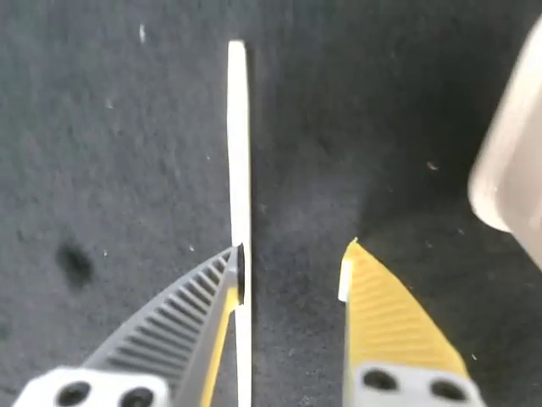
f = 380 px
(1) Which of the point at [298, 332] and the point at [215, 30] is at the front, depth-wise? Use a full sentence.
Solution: Of the point at [298, 332] and the point at [215, 30], the one in front from the camera's view is the point at [215, 30].
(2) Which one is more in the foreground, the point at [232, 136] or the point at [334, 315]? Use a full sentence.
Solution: Out of the point at [232, 136] and the point at [334, 315], closest to the camera is the point at [232, 136].
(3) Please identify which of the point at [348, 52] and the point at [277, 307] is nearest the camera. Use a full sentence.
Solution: Out of the point at [348, 52] and the point at [277, 307], closest to the camera is the point at [348, 52].
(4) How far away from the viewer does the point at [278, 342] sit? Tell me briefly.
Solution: The point at [278, 342] appears at a camera distance of 16cm.
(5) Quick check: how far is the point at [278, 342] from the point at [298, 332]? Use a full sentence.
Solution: The distance separating the point at [278, 342] and the point at [298, 332] is roughly 1cm.
